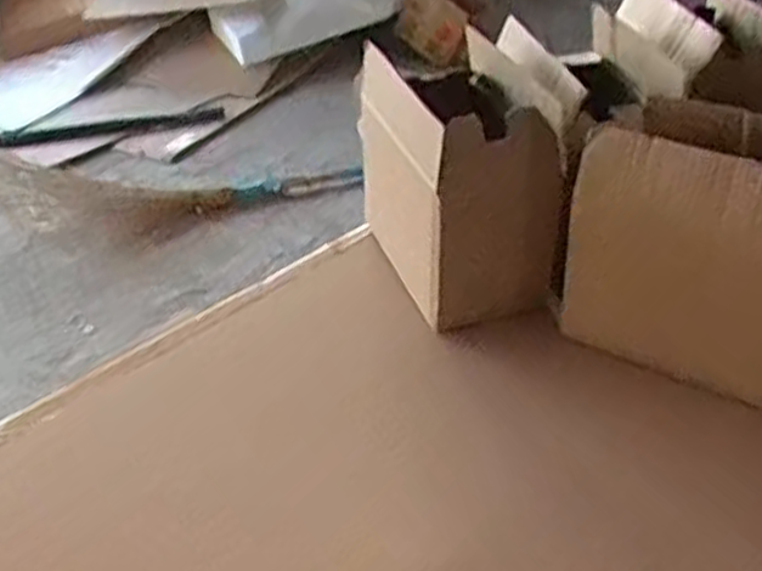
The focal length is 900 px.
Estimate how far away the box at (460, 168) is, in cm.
94.7
